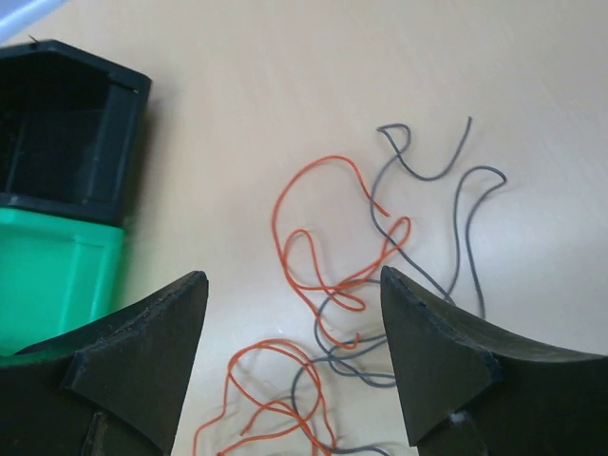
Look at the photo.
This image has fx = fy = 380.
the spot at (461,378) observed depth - 2.9 inches
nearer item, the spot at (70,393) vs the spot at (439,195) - the spot at (70,393)
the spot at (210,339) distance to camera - 10.4 inches
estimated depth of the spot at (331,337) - 9.5 inches
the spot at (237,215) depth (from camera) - 10.9 inches
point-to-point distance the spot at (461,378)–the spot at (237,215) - 8.7 inches
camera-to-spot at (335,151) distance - 10.4 inches
